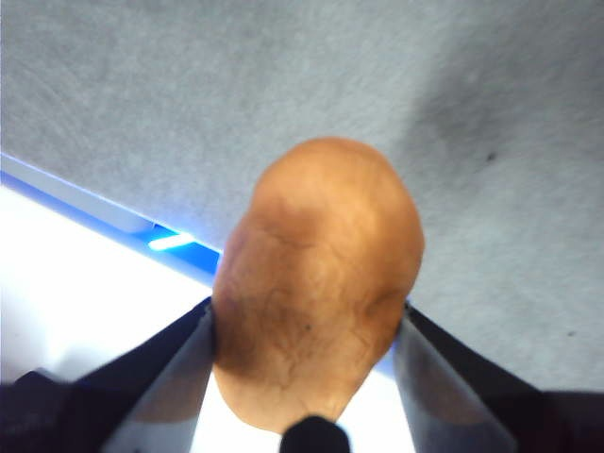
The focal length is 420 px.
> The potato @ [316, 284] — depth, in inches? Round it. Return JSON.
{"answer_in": 4}
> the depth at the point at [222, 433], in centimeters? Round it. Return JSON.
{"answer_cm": 33}
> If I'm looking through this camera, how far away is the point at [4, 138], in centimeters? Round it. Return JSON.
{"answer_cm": 31}
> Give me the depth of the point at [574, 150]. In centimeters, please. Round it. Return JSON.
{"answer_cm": 26}
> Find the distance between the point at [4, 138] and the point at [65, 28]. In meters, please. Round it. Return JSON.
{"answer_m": 0.09}
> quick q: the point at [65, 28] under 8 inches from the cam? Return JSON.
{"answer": false}
